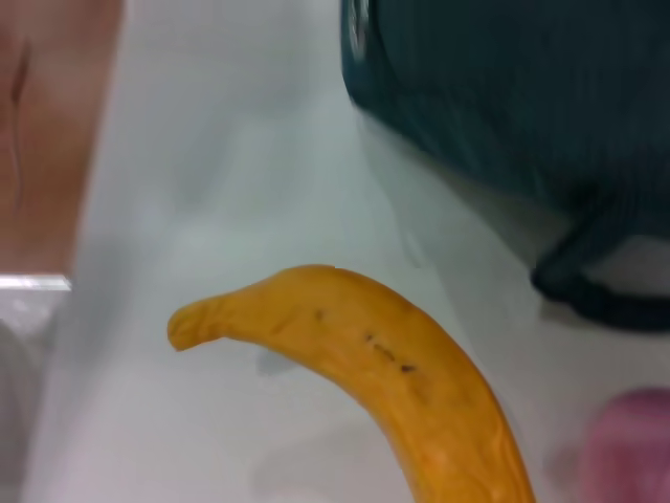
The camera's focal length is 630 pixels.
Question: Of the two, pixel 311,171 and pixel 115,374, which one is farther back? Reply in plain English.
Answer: When pixel 311,171 and pixel 115,374 are compared by camera distance, the farther is pixel 311,171.

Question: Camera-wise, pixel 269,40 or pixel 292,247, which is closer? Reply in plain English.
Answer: In the comparison between pixel 269,40 and pixel 292,247, the closer to the camera is pixel 292,247.

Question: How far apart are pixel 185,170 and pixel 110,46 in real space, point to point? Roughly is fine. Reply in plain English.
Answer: From pixel 185,170 to pixel 110,46 it is 3 in.

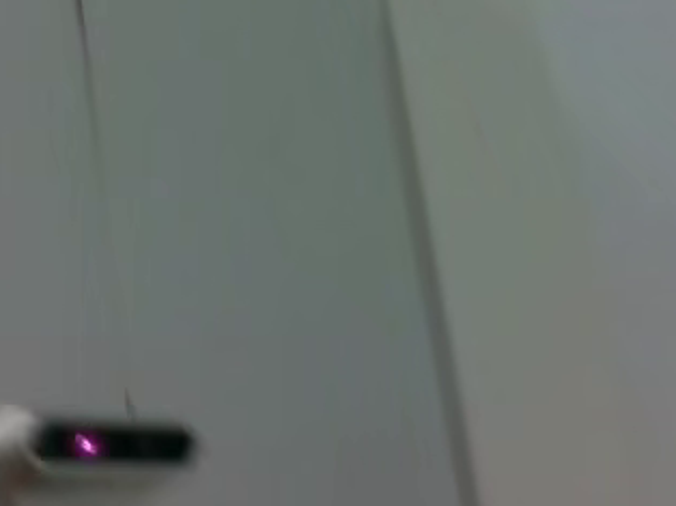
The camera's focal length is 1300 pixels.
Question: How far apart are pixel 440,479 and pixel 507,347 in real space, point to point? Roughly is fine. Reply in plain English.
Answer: From pixel 440,479 to pixel 507,347 it is 8 in.

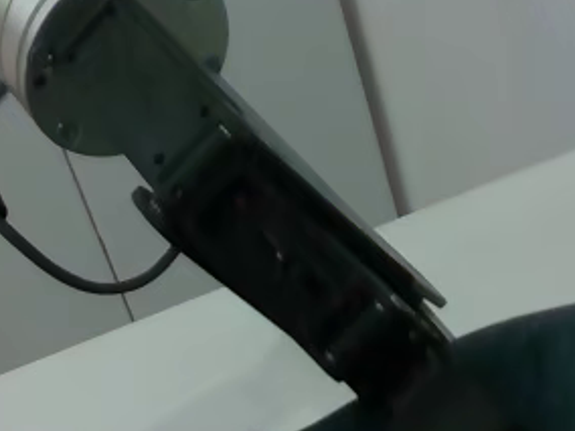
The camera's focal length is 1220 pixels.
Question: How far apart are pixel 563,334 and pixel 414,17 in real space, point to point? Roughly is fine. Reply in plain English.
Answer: From pixel 563,334 to pixel 414,17 it is 36 in.

